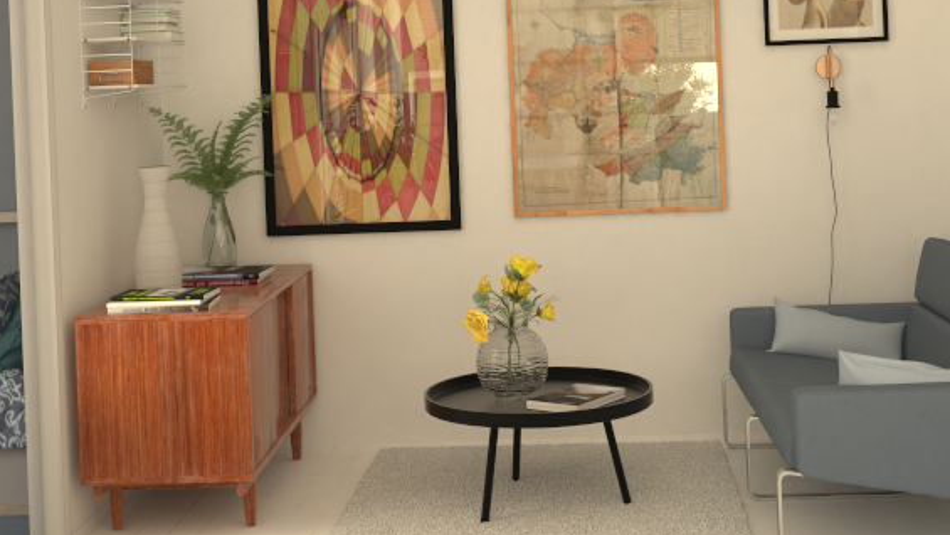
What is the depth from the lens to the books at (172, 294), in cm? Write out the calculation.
Edges: (114, 294), (220, 292)
Physical size across the view ≈ 34.4 cm
Size in pixels = √((220 - 114)² + (294 - 292)²) = 106 px
Focal length ≈ 1490 px
Depth = focal length · physical size / size in pixels = 1490 · 34.4 / 106 = 483.5 cm
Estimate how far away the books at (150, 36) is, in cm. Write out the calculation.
Edges: (126, 34), (183, 36)
Physical size across the view ≈ 21.1 cm
Size in pixels = √((183 - 126)² + (36 - 34)²) = 57 px
Depth = focal length · physical size / size in pixels = 1490 · 21.1 / 57 = 551.6 cm
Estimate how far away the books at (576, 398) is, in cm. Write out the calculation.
Edges: (527, 398), (624, 398)
Physical size across the view ≈ 31.7 cm
Size in pixels = 624 - 527 = 97 px
Depth = focal length · physical size / size in pixels = 1490 · 31.7 / 97 = 486.9 cm
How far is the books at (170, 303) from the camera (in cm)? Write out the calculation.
Edges: (106, 305), (218, 299)
Physical size across the view ≈ 36.4 cm
Size in pixels = √((218 - 106)² + (305 - 299)²) = 112 px
Depth = focal length · physical size / size in pixels = 1490 · 36.4 / 112 = 484.2 cm
